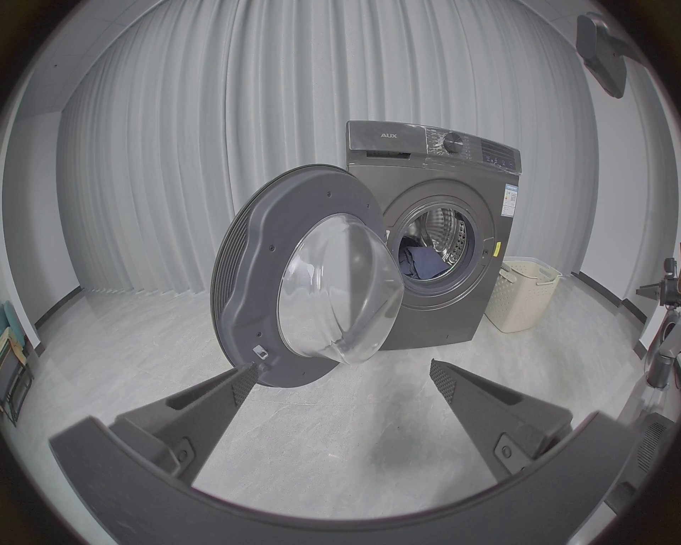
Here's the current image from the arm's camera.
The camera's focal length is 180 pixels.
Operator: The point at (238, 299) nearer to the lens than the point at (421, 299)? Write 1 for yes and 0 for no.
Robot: 1
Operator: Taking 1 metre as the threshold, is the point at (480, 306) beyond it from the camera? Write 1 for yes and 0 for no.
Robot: 0
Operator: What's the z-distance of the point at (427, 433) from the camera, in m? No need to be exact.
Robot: 0.44 metres
